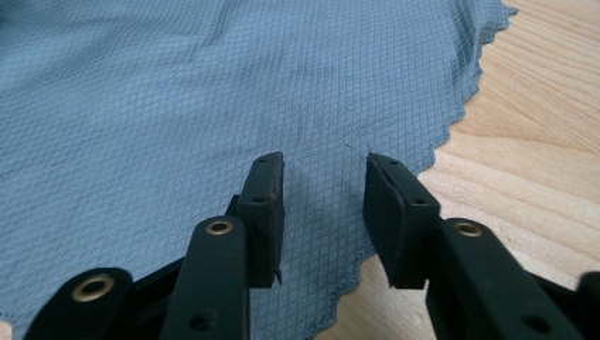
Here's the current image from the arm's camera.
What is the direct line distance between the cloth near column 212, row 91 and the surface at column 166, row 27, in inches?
around 1.9 in
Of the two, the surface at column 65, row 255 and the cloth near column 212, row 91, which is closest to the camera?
the surface at column 65, row 255
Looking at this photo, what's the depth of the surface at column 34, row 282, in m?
around 0.090 m
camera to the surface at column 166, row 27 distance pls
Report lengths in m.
around 0.148 m
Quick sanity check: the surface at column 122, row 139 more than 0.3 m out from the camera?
no
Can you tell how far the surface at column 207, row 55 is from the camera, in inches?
around 5.6 in
